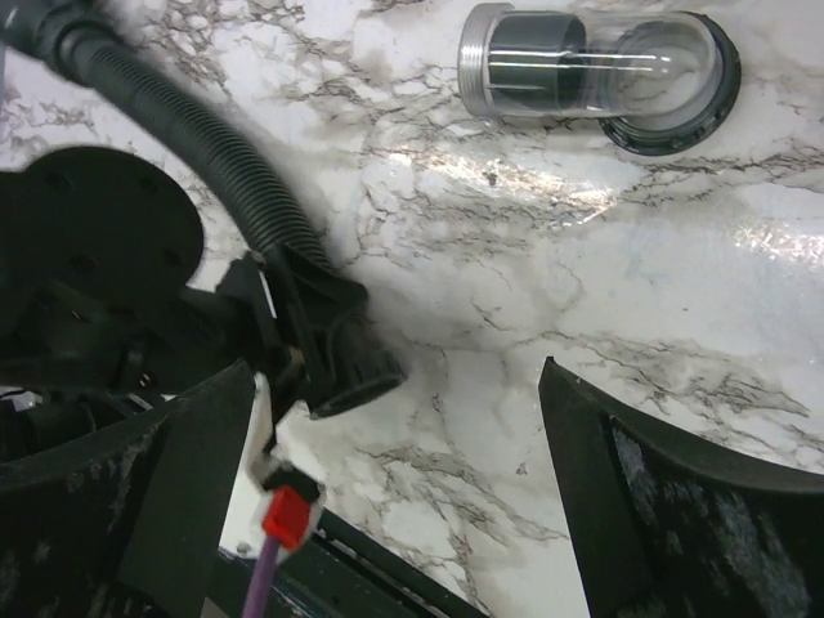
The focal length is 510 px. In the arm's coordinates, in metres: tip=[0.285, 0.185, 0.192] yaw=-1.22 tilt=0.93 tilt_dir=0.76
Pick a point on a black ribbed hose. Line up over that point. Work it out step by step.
Black ribbed hose: pixel (255, 196)
Spot straight below the gripper: (545, 331)
Gap right in the image ≈ -0.196 m
Gap up in the image ≈ 0.095 m
Image right, in the arm's axes = (cos(yaw), sin(yaw)) = (cos(-1.22), sin(-1.22)) = (0.344, -0.939)
Image up, in the arm's axes = (-sin(yaw), cos(yaw)) = (0.939, 0.344)
Move = gap right × image right + gap up × image up = -0.196 × (0.344, -0.939) + 0.095 × (0.939, 0.344) = (0.022, 0.217) m
Goal = tip + move = (0.285, 0.185) + (0.022, 0.217) = (0.307, 0.402) m
Distance to move = √(0.022² + 0.217²) = 0.218 m
Lined up to begin with (within 0.02 m)? 0.218 ≥ 0.02, so no
